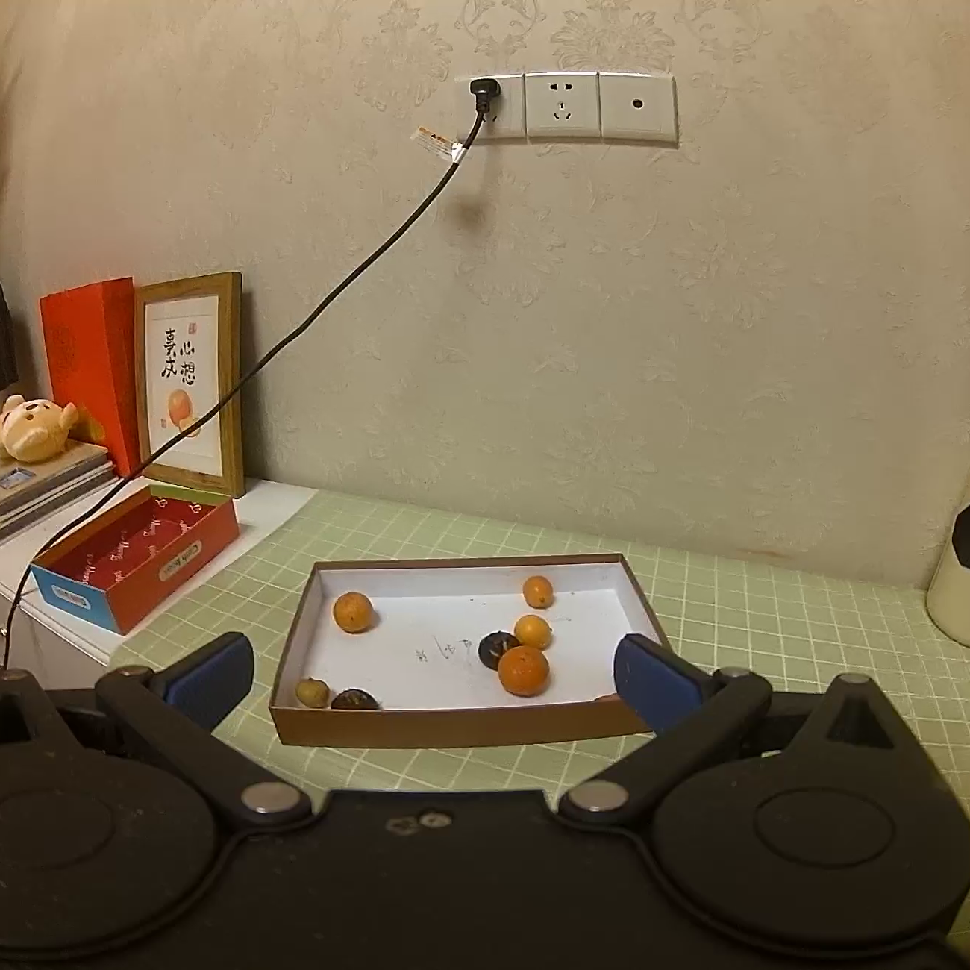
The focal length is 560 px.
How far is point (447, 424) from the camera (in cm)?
73.6
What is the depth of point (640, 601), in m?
0.506
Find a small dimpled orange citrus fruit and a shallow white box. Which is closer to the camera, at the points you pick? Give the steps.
Small dimpled orange citrus fruit: pixel (522, 671), depth: about 43.6 cm
Shallow white box: pixel (414, 661), depth: about 49.8 cm
Comparison: 43.6 < 49.8
Closer: small dimpled orange citrus fruit
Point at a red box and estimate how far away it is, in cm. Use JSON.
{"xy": [166, 554], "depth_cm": 57.9}
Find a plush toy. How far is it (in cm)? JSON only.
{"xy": [29, 433], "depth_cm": 78.7}
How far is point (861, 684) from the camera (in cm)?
7.7
